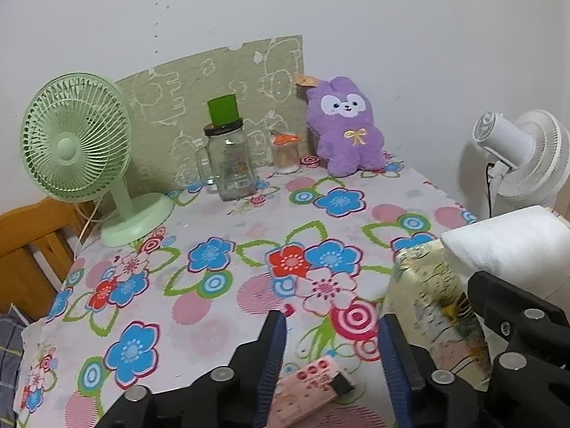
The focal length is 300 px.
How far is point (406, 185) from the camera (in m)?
0.514
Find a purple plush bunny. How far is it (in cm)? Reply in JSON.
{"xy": [348, 128], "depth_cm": 53.3}
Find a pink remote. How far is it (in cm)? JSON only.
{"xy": [307, 393], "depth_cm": 22.4}
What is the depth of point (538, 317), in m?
0.071
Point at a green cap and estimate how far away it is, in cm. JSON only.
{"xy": [223, 111], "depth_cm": 44.1}
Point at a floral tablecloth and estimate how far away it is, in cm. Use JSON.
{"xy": [231, 292], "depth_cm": 34.0}
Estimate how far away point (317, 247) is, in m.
0.393
